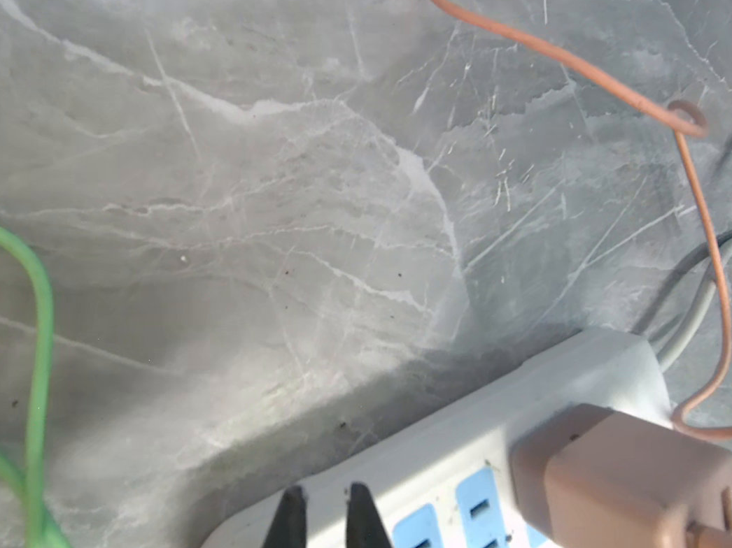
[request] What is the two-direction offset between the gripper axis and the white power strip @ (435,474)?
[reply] right 32 millimetres, down 35 millimetres
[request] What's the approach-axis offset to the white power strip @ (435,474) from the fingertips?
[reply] ~35 millimetres
